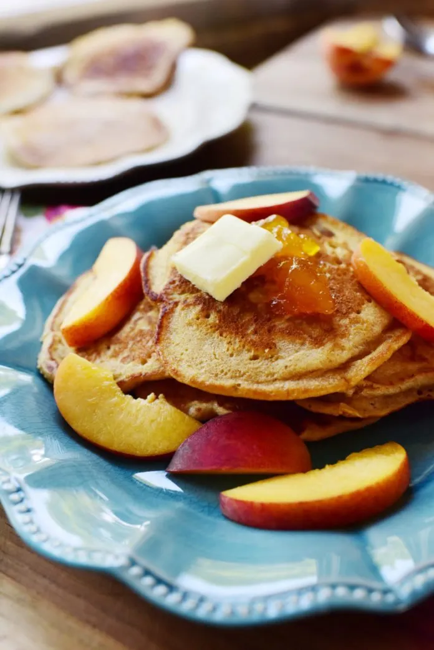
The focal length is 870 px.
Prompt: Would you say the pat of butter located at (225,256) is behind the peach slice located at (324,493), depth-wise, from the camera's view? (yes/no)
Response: yes

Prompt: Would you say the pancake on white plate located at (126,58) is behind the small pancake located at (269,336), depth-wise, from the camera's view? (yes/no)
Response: yes

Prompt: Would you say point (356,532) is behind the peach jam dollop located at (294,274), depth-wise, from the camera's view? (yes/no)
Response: no

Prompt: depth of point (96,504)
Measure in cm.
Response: 27.3

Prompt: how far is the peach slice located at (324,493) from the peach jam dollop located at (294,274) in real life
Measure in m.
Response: 0.081

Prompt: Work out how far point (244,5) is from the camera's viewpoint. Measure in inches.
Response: 29.5

